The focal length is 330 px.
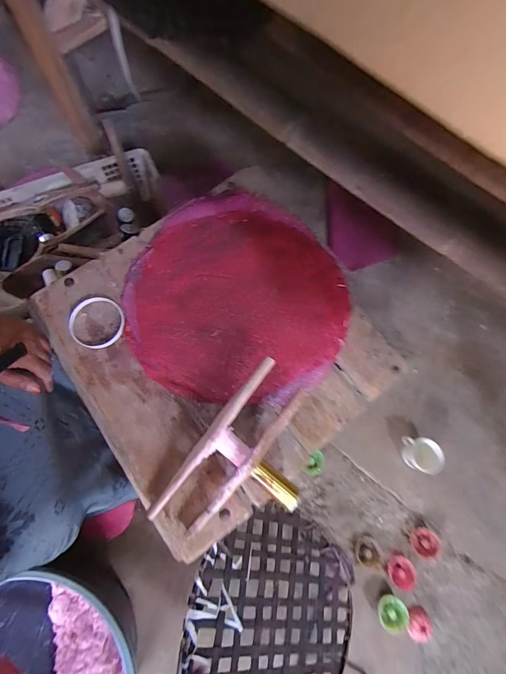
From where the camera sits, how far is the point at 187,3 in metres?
0.731

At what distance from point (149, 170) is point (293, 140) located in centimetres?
41.7

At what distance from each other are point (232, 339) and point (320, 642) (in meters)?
0.666

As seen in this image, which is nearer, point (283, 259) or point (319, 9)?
point (319, 9)

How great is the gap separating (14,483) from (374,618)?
812 millimetres

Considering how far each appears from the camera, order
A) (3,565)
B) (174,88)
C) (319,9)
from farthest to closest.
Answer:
(174,88)
(3,565)
(319,9)

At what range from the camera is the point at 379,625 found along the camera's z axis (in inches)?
29.63

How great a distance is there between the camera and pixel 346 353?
0.595m

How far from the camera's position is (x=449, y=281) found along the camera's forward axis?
1042mm

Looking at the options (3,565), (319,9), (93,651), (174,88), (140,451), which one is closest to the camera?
(319,9)

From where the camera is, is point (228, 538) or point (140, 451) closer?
point (140, 451)

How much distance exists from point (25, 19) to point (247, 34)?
1.511 ft

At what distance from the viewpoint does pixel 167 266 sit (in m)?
0.612

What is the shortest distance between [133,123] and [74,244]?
0.611 metres

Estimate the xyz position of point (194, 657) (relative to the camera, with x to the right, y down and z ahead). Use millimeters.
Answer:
(-99, 546, 567)

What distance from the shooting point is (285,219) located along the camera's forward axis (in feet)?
2.154

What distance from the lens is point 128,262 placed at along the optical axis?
2.008ft

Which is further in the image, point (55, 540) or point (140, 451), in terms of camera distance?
point (140, 451)

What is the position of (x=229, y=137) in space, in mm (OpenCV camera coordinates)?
(-83, -704, 1176)

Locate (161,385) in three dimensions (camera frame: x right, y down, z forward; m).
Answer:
(-0.153, 0.081, 0.561)

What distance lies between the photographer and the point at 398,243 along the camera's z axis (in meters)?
1.045

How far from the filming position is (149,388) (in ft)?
1.837

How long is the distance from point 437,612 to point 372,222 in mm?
1034
